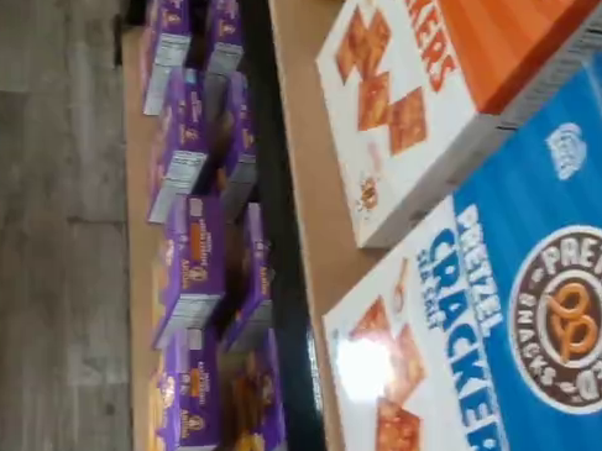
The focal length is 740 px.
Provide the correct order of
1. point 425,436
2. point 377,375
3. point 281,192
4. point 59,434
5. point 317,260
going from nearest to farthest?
point 425,436
point 377,375
point 317,260
point 281,192
point 59,434

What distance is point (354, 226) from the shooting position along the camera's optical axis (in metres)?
0.437

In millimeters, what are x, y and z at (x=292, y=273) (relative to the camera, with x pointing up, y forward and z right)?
(-29, 449, -5)

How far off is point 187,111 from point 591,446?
0.856 m

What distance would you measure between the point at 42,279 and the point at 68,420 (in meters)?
0.219

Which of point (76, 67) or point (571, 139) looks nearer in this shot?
point (571, 139)

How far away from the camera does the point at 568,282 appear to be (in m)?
0.230

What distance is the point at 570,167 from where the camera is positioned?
0.233 metres

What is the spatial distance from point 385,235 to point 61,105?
1.002m

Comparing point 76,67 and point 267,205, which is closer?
point 267,205

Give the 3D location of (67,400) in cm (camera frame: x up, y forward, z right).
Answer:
(-24.6, 104.5, -32.8)

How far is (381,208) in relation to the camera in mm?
406

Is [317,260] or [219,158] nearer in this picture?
[317,260]

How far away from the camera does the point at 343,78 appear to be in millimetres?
451

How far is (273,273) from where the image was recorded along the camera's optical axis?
1.544ft

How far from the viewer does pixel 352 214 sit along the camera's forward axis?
438 millimetres

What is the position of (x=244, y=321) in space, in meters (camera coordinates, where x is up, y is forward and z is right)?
(-0.128, 0.982, -0.075)

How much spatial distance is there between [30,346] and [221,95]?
1.507ft

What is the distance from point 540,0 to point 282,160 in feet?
0.745

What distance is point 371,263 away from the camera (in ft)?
1.416

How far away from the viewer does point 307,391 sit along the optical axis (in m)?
0.413

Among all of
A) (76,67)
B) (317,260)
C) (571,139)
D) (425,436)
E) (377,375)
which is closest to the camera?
(571,139)

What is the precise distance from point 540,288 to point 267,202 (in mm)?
274
